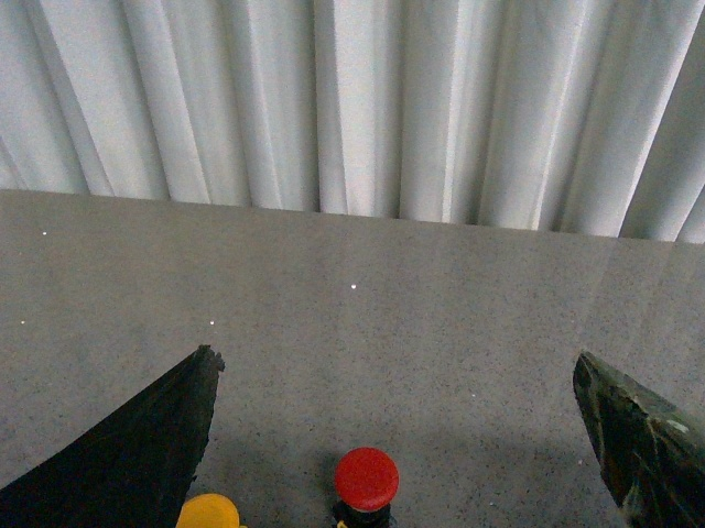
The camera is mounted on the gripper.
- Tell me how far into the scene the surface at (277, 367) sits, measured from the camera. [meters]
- around 0.434 m
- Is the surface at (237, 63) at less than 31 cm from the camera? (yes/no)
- no
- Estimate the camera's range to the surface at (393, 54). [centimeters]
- around 59.7 cm
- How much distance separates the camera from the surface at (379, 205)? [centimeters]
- around 72.1 cm
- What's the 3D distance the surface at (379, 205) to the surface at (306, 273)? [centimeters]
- around 20.4 cm
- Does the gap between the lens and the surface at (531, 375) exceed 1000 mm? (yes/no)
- no
